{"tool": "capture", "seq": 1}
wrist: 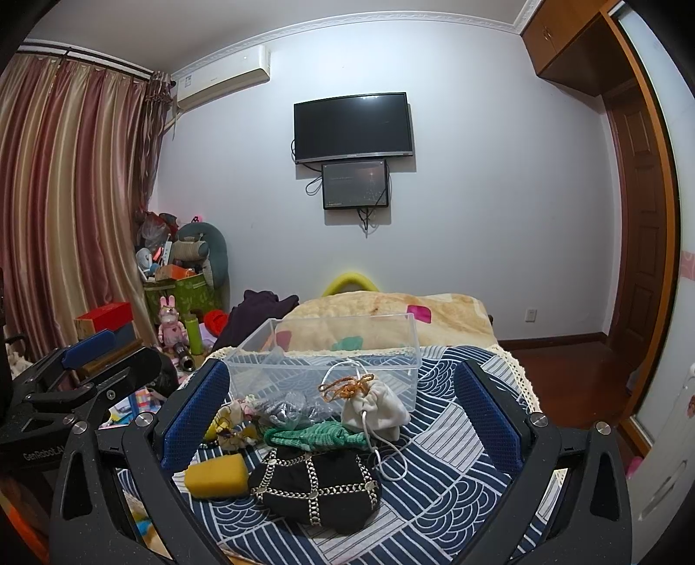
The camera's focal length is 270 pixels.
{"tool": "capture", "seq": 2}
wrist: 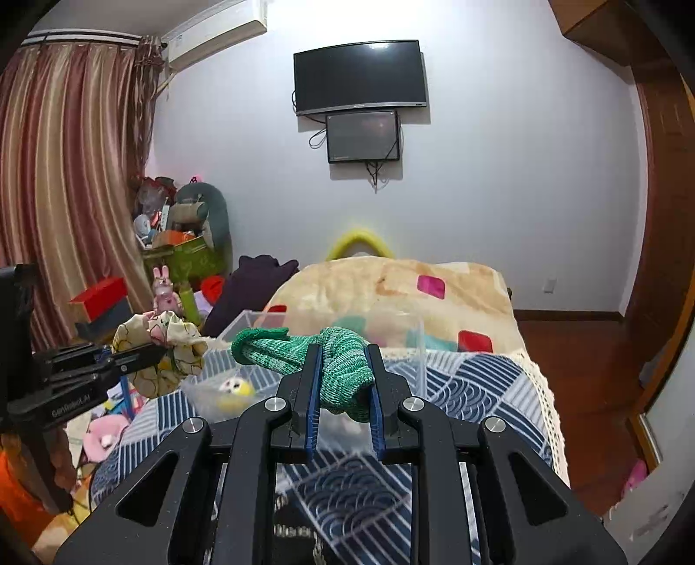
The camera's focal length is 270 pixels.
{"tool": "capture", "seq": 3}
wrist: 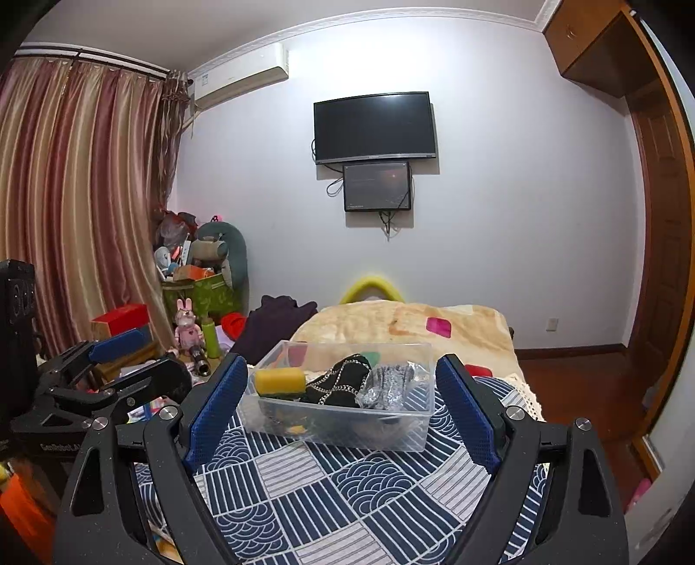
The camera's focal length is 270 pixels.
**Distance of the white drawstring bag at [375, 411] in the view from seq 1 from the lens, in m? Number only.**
0.23

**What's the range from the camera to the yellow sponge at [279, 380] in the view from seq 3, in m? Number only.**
0.31

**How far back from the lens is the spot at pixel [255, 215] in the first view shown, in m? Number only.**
1.74

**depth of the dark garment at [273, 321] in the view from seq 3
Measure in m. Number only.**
0.92

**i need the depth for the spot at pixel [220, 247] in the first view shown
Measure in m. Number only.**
1.74

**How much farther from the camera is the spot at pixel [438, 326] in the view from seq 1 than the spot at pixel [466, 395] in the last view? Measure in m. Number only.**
0.71

